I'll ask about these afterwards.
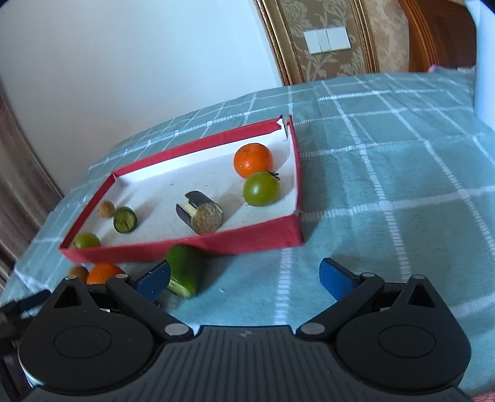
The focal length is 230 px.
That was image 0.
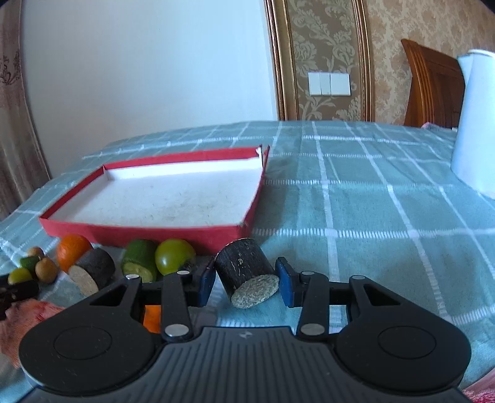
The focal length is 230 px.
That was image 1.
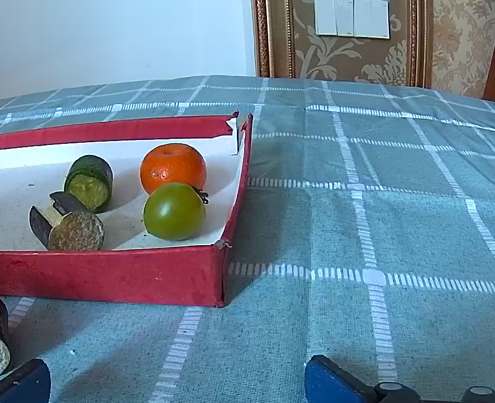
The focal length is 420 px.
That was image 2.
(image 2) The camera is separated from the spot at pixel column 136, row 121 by thirteen inches.
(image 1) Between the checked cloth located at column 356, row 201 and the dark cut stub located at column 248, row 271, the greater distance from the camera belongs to the checked cloth.
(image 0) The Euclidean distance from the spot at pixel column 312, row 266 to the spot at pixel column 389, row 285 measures three inches.
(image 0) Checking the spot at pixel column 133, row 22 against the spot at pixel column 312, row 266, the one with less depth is the spot at pixel column 312, row 266.
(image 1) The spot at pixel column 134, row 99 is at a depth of thirty-two inches.
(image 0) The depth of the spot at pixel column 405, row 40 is twenty-five inches.
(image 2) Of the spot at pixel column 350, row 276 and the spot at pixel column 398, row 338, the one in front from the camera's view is the spot at pixel column 398, row 338.
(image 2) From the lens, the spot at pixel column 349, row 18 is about thirty-two inches away.
